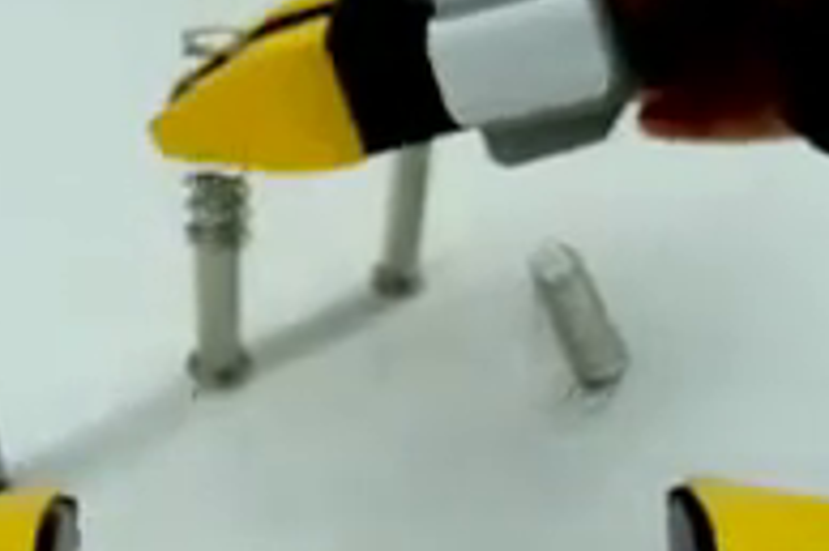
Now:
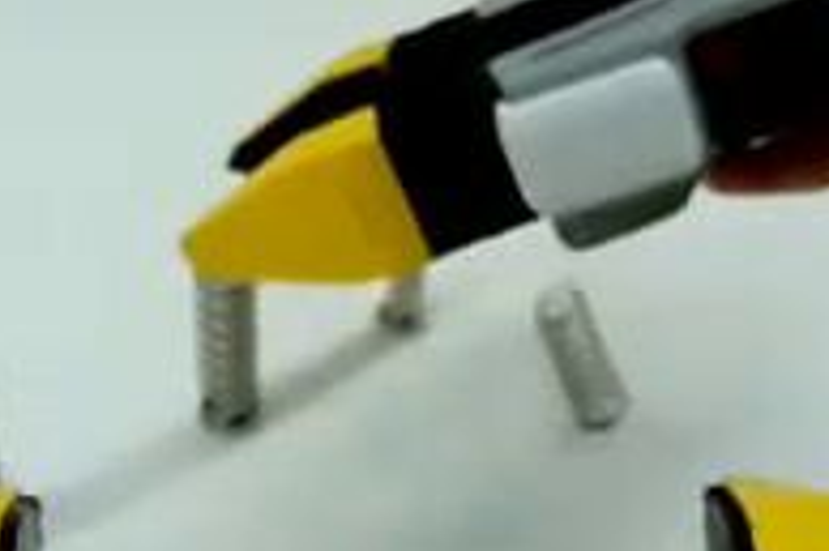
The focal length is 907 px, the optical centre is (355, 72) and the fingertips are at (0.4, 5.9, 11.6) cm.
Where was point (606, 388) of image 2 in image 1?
[607, 349]
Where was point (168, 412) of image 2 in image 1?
[156, 367]
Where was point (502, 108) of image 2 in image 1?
[432, 25]
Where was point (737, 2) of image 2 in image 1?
out of view
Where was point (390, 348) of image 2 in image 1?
[385, 308]
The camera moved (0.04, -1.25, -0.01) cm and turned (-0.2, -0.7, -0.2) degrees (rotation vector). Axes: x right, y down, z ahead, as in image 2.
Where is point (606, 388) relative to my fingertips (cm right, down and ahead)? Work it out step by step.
Same point in image 1: (607, 349)
Lens distortion: too large to triangulate
Depth ≈ 23.6 cm
Right of the camera ≈ 7.0 cm
Down from the camera ≈ 8.8 cm
Offset = (right, down, depth) - fingertips = (7.0, 8.8, 23.6) - (0.4, 5.9, 11.6) = (6.6, 2.9, 12.0) cm
Between the fingers? no
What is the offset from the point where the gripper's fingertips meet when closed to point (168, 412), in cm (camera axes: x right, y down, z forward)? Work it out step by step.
Same point in image 1: (156, 367)
Lens distortion: too large to triangulate
Depth ≈ 23.1 cm
Right of the camera ≈ -5.1 cm
Down from the camera ≈ 9.2 cm
Offset = (right, down, depth) - fingertips = (-5.1, 9.2, 23.1) - (0.4, 5.9, 11.6) = (-5.5, 3.3, 11.5) cm
Between the fingers? no
